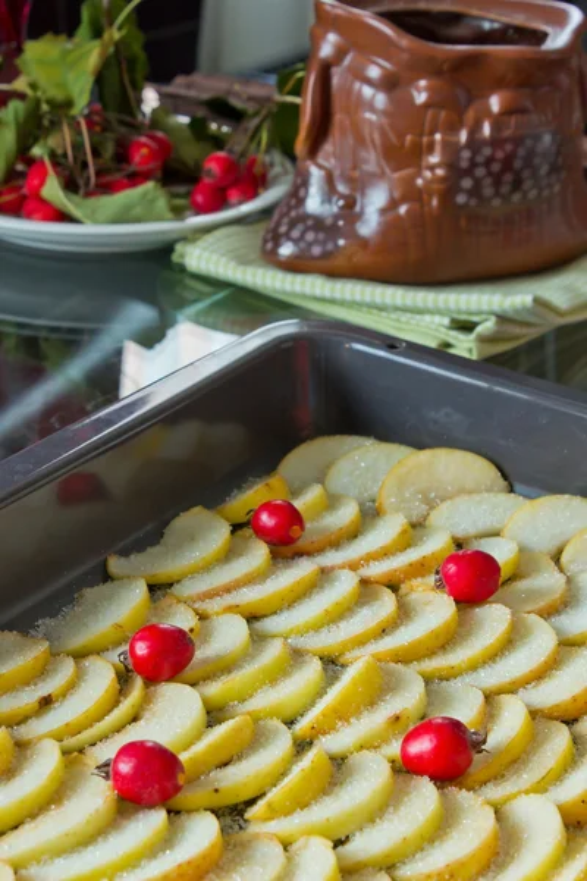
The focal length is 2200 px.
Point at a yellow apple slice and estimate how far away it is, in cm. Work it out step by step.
Position in the image: (338, 802)
Opposite edges: (278, 837), (391, 771)
Size in pixels = sqrt((391 - 278)^2 + (837 - 771)^2) = 131 px
True size ≈ 5.2 cm
Depth = focal length * true size / size in pixels = 2200 * 5.2 / 131 = 87.3 cm
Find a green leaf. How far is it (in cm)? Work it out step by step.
Position in the image: (112, 204)
Opposite edges: (43, 197), (170, 209)
Size in pixels = sqrt((170 - 43)^2 + (209 - 197)^2) = 128 px
True size ≈ 7.5 cm
Depth = focal length * true size / size in pixels = 2200 * 7.5 / 128 = 128.9 cm
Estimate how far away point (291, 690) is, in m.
0.938
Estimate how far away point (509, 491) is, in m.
1.112
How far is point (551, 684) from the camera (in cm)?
94.7
